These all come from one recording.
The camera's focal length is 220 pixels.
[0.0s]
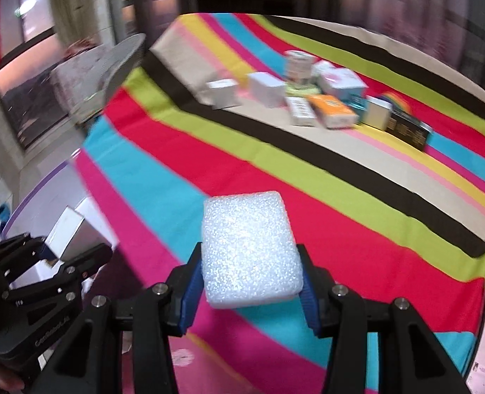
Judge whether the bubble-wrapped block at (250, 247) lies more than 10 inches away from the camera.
No.

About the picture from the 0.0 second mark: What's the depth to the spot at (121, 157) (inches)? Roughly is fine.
11 inches.

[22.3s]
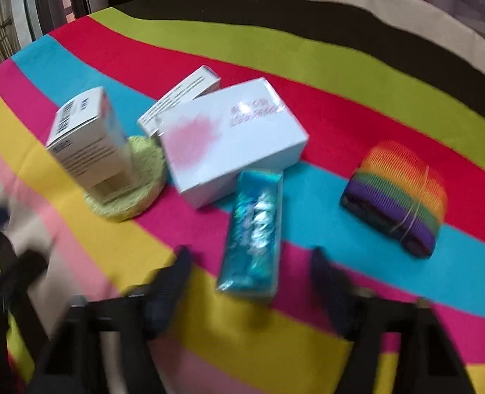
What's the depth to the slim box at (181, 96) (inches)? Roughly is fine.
6 inches.

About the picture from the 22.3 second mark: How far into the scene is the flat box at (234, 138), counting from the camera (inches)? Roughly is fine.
5 inches.

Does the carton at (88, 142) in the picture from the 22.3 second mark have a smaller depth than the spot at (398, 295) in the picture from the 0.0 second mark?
Yes.

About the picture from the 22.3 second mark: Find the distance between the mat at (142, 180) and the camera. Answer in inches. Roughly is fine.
6 inches.

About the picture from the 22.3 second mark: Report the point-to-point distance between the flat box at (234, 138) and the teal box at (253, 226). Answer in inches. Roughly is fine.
2 inches.

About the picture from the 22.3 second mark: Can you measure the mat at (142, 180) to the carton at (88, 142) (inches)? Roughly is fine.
2 inches.

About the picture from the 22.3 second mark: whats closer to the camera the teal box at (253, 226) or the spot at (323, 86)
The teal box at (253, 226).

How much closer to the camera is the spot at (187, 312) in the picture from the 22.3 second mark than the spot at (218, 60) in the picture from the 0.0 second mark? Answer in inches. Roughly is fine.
10 inches.

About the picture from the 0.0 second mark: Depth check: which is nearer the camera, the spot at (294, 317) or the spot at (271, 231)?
The spot at (271, 231).

